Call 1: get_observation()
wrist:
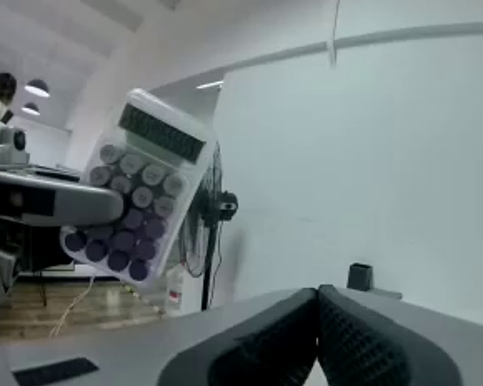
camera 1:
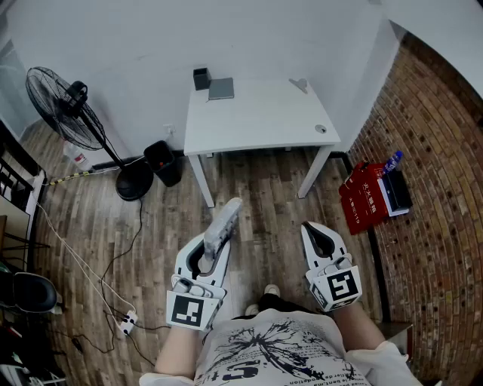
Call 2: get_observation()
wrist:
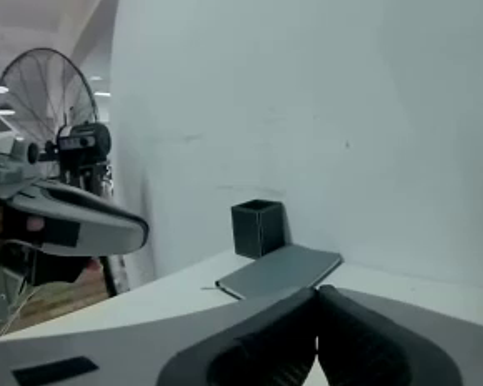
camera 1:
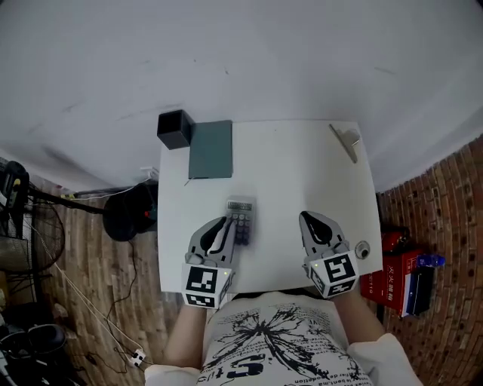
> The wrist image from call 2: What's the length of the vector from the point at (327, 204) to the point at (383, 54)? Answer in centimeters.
34 cm
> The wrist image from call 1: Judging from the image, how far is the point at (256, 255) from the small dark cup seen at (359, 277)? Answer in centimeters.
74 cm
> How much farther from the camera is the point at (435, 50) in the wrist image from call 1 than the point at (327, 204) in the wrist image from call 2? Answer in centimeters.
43 cm
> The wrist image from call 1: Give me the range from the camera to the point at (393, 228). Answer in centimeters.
108 cm
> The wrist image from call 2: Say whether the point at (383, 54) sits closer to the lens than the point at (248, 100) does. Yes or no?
yes
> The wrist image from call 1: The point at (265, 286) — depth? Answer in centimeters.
160 cm
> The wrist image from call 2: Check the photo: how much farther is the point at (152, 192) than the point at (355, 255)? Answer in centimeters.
72 cm
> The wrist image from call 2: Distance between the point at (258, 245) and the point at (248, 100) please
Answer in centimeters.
38 cm
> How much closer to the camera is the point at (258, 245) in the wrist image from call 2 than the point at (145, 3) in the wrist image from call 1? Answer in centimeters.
291 cm
